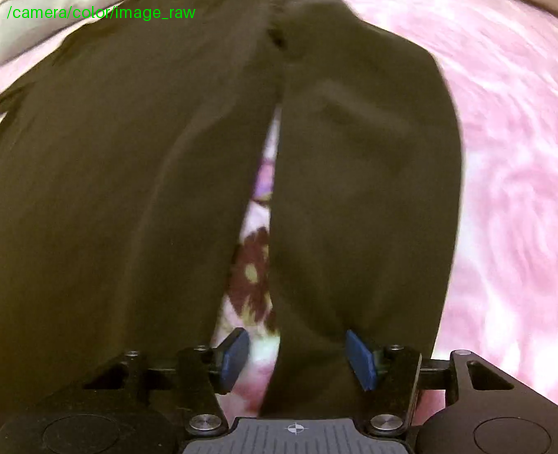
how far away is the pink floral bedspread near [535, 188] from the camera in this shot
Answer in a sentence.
The distance between the lens and the pink floral bedspread near [535, 188] is 7.5 inches.
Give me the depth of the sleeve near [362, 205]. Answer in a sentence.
The range from the camera to the sleeve near [362, 205] is 6.0 inches.
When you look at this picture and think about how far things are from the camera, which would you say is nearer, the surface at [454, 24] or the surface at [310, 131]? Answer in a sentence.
In this photo, of the surface at [454, 24] and the surface at [310, 131], the one closer to the camera is the surface at [310, 131].
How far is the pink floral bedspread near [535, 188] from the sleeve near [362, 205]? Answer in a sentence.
Going straight from the pink floral bedspread near [535, 188] to the sleeve near [362, 205] covers 6.9 inches.
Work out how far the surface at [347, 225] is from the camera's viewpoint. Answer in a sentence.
The range from the camera to the surface at [347, 225] is 5.9 inches.
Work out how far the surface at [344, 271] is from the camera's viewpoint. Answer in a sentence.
The range from the camera to the surface at [344, 271] is 5.6 inches.
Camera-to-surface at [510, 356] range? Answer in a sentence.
The z-distance from the camera to the surface at [510, 356] is 5.7 inches.
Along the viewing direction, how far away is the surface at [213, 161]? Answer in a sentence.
The camera sees the surface at [213, 161] at a depth of 7.3 inches.
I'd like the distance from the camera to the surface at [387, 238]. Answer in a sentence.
In this image, the depth of the surface at [387, 238] is roughly 5.7 inches.
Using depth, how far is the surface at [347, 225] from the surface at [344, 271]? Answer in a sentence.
A string stretched from the surface at [347, 225] to the surface at [344, 271] would measure 0.9 inches.
